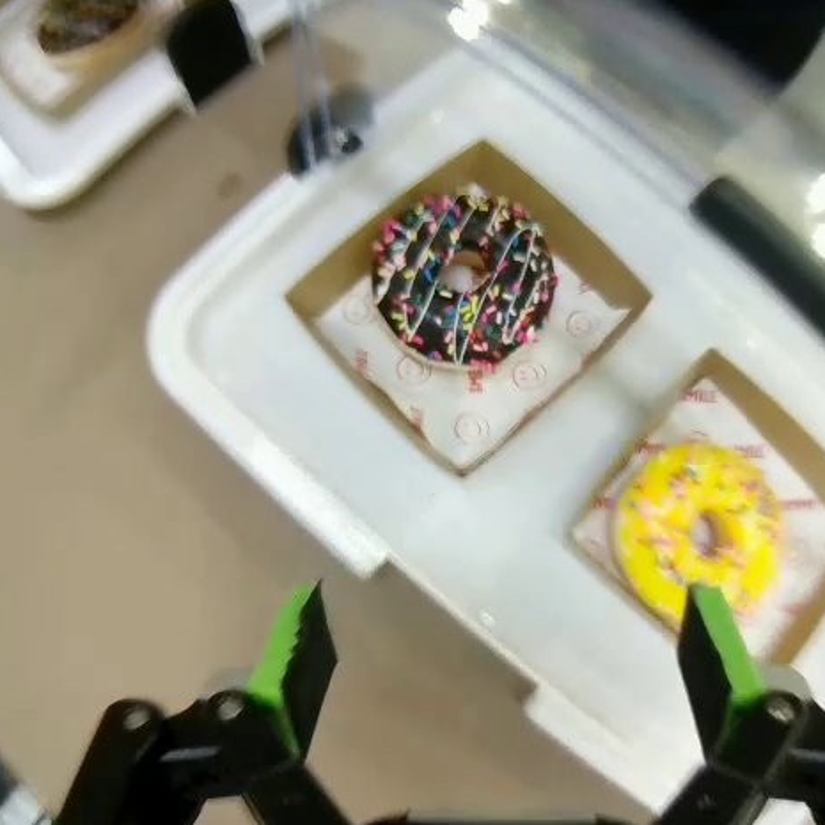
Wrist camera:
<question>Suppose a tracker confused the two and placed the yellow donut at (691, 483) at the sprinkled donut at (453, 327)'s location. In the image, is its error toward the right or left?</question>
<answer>left</answer>
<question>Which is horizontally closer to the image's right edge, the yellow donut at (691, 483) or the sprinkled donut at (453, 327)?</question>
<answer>the yellow donut</answer>
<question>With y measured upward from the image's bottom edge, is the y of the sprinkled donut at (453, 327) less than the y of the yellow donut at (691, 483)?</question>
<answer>no</answer>
